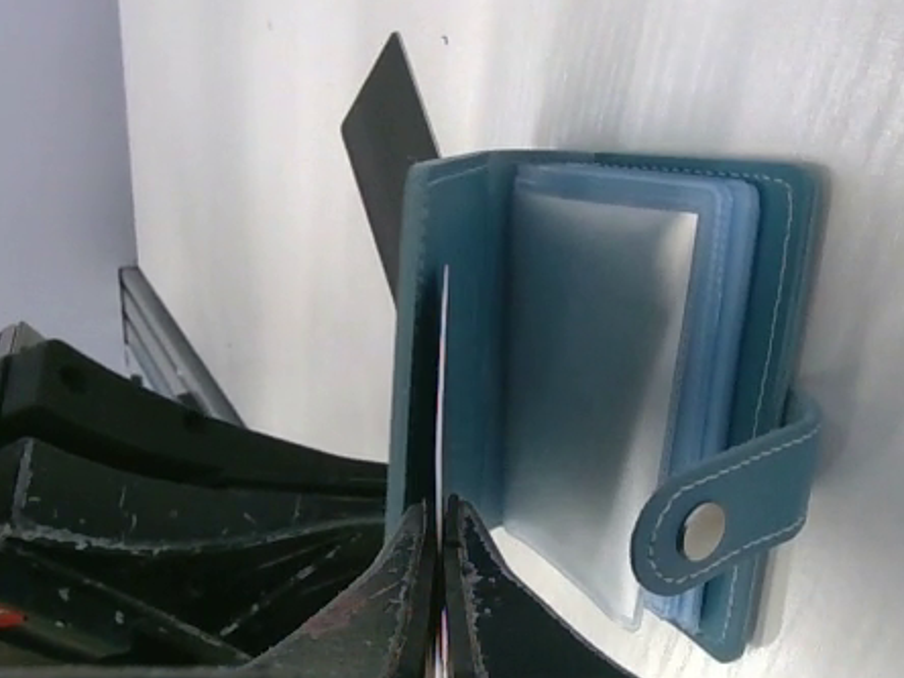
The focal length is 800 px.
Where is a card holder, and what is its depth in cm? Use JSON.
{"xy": [571, 290], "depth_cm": 17.0}
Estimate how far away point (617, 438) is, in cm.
17.1
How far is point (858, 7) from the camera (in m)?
0.129
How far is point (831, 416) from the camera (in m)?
0.146
